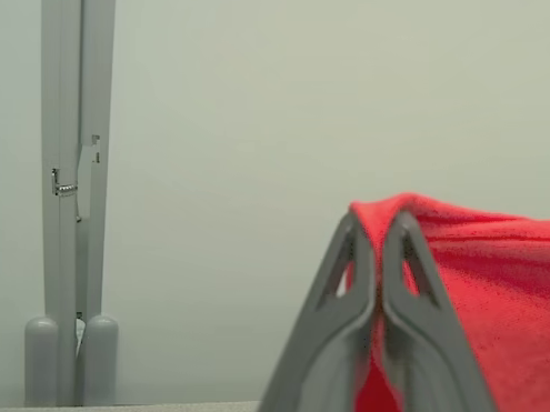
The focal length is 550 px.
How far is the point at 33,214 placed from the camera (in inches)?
26.02

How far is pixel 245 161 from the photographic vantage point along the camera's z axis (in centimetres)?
67.2

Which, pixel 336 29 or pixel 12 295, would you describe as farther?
pixel 12 295

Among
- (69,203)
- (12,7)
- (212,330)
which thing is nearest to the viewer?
(12,7)

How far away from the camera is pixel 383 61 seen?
630mm

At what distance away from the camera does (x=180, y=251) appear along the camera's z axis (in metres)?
0.720

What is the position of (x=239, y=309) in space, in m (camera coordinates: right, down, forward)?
(-0.046, 0.143, 0.766)

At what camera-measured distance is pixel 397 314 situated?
0.079 metres

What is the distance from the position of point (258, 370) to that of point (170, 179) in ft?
1.056

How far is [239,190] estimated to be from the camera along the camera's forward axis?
68.9cm

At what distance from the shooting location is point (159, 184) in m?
0.678

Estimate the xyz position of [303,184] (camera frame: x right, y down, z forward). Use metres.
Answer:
(0.039, -0.027, 0.693)

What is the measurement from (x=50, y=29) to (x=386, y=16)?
35.5 centimetres

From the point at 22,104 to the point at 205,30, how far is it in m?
0.205

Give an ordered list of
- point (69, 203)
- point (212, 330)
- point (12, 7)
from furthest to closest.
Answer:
1. point (212, 330)
2. point (69, 203)
3. point (12, 7)

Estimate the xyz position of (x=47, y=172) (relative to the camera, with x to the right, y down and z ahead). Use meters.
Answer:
(-0.249, -0.037, 0.642)

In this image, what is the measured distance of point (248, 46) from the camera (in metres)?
0.613

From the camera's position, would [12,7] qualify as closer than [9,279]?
Yes

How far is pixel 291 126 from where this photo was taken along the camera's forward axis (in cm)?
65.8

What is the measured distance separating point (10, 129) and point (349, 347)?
0.619m

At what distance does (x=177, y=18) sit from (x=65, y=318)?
39.9 centimetres

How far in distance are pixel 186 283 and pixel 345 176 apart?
0.254m

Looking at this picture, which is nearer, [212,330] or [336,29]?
[336,29]
